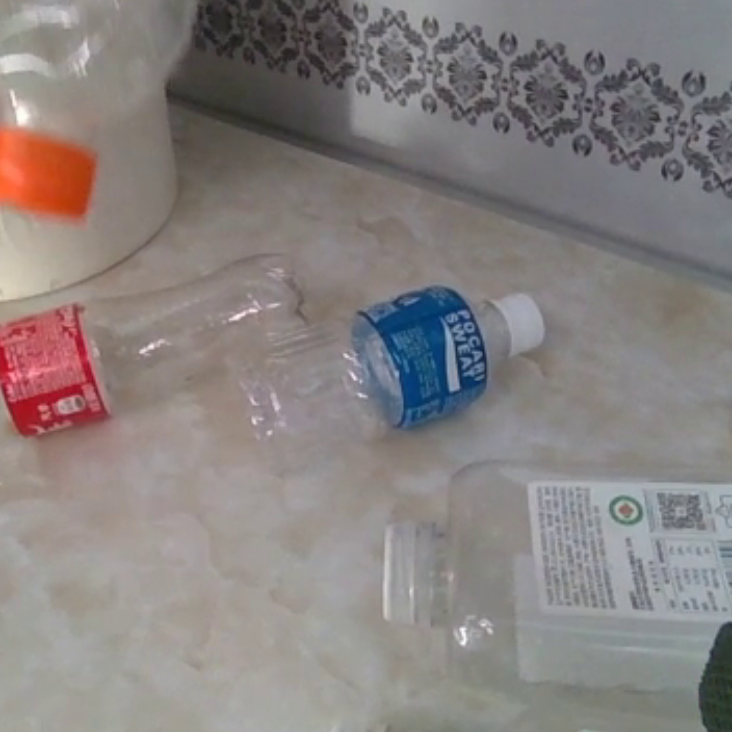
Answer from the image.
Counting pixel columns from the left edge, does the red-labelled bottle near (44, 369) sit in a lower-numbered column than the blue-labelled bottle near (416, 358)? Answer in JSON. -> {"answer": "yes"}
From the camera's own point of view, is the red-labelled bottle near (44, 369) toward its right or left? Answer in JSON. -> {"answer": "left"}
